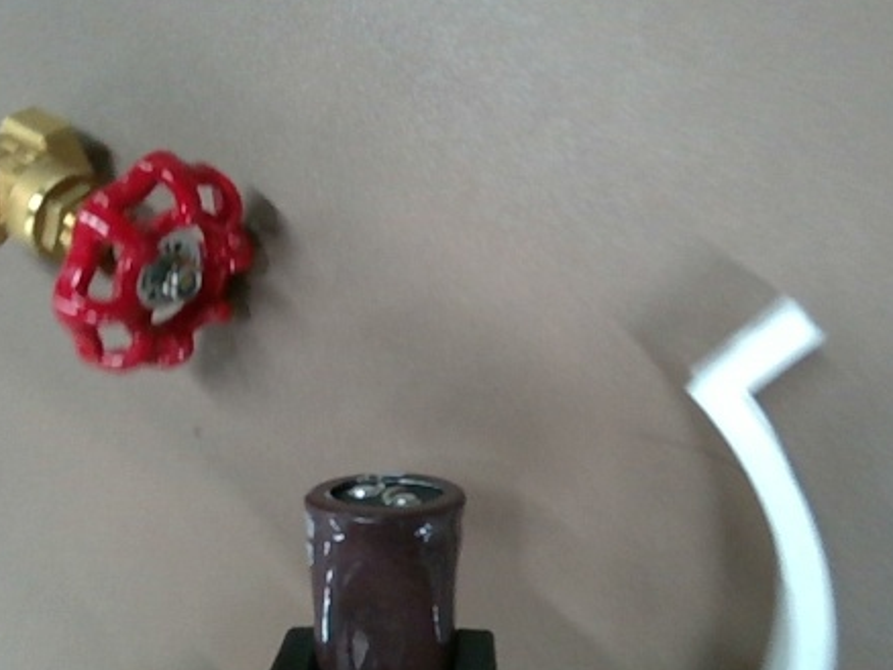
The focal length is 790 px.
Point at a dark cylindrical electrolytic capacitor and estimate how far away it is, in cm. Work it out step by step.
Pixel: (382, 532)
Opposite edges: (317, 653), (451, 653)
Size in the image = 451 - 317 = 134 px
Physical size ≈ 2.5 cm
Depth = focal length * physical size / size in the image = 790 * 2.5 / 134 = 14.7 cm
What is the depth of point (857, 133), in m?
0.158
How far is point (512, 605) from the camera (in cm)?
19.6
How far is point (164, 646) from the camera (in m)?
0.227
